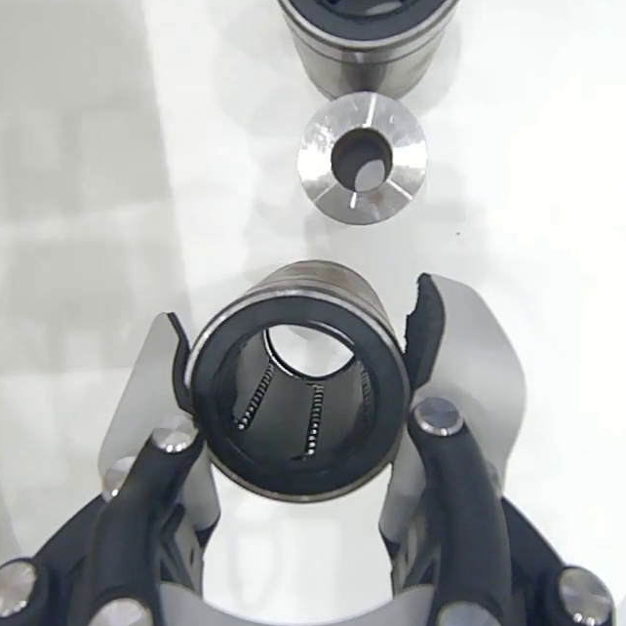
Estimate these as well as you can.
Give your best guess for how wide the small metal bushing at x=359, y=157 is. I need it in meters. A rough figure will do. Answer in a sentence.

The true width of the small metal bushing at x=359, y=157 is 0.04 m.

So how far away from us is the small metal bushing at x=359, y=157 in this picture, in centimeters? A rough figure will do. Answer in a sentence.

Looking through the camera, the small metal bushing at x=359, y=157 is about 14 cm away.

